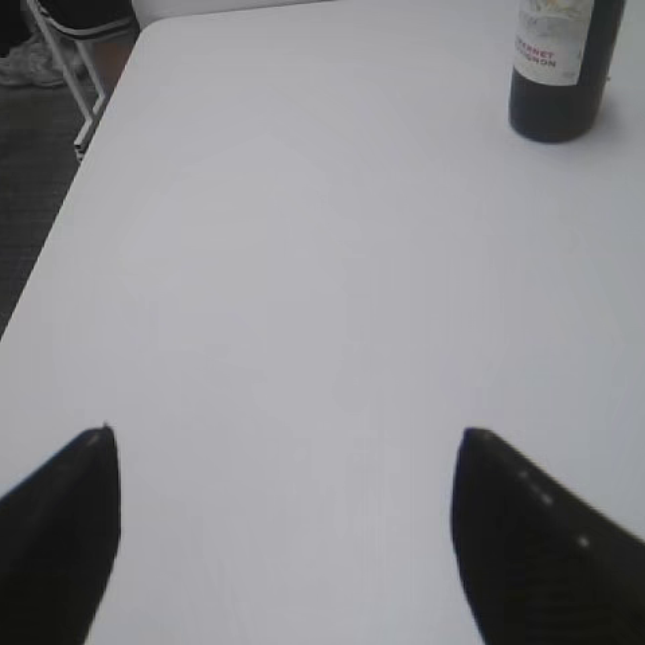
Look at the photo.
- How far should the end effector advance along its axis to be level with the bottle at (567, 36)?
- About 28.2 cm along the axis.
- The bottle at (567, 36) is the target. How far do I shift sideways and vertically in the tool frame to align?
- The gripper should go 15.4 cm right and 8.2 cm up.
